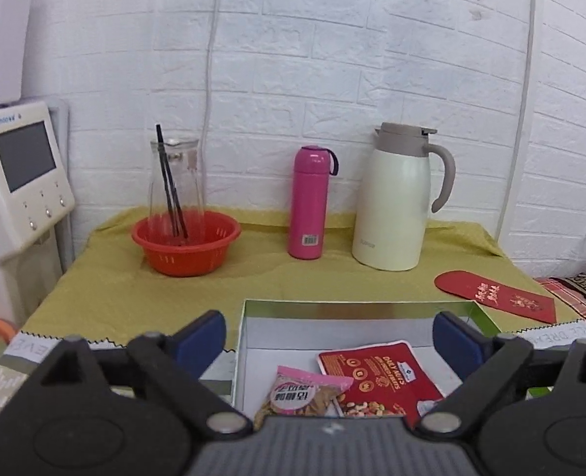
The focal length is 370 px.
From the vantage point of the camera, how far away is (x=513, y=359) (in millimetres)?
77

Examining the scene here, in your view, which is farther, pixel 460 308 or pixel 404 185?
pixel 404 185

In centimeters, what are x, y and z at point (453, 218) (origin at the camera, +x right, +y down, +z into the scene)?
(35.6, -4.2, 76.1)

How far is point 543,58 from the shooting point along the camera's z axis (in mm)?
628

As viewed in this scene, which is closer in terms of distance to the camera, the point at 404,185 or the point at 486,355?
the point at 486,355

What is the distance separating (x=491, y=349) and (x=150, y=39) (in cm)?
70.3

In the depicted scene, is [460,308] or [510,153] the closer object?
[460,308]

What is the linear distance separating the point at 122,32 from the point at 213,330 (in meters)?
0.665

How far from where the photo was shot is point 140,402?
0.065 metres

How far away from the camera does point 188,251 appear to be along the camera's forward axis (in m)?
0.526

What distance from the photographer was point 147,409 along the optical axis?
0.064 metres

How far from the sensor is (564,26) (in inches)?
23.47

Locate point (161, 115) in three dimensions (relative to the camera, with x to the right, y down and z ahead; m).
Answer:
(-0.250, -0.224, 0.628)

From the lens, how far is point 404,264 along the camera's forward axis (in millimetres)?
650

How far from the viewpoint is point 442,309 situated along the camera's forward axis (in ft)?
1.342

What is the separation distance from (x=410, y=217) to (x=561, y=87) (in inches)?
21.56

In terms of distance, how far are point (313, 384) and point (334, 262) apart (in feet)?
1.203
